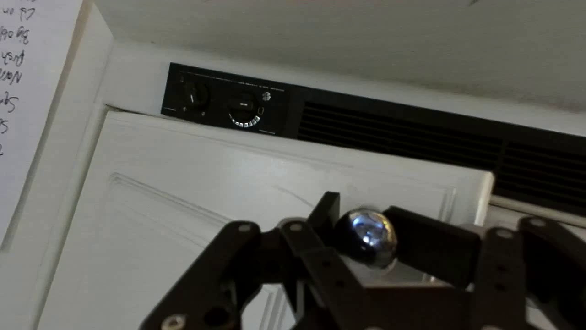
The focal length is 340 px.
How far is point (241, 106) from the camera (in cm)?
29.4
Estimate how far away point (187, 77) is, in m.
0.32
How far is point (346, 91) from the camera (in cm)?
27.1
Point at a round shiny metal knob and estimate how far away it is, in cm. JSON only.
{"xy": [371, 236], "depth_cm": 14.1}
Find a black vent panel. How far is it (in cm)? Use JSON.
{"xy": [398, 133], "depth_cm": 25.8}
